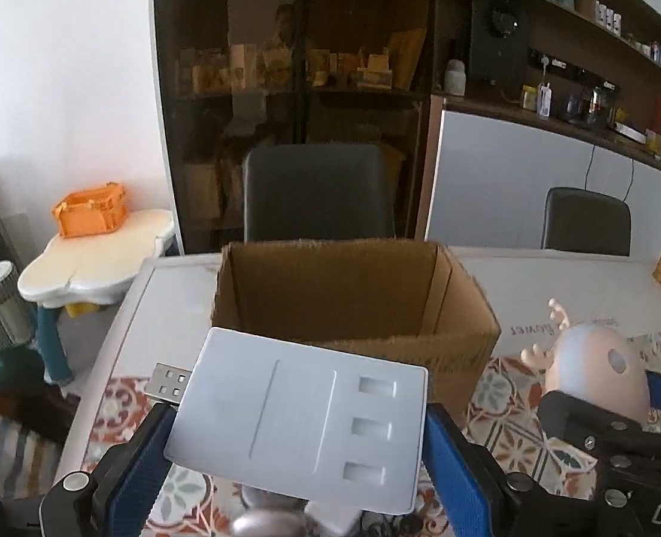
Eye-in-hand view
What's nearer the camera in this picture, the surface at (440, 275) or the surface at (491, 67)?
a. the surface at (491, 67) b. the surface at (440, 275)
b. the surface at (440, 275)
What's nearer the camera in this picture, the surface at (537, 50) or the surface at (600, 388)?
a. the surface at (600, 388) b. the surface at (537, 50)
a. the surface at (600, 388)
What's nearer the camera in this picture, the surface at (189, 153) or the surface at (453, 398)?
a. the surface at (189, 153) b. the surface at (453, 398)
b. the surface at (453, 398)
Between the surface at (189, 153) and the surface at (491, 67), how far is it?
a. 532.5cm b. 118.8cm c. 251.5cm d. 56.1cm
b. 118.8cm
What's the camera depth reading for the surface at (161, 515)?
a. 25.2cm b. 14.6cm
a. 25.2cm
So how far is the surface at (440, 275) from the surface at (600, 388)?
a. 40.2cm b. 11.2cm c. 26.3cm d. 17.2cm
c. 26.3cm
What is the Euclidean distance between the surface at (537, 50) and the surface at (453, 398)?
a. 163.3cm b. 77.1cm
a. 163.3cm
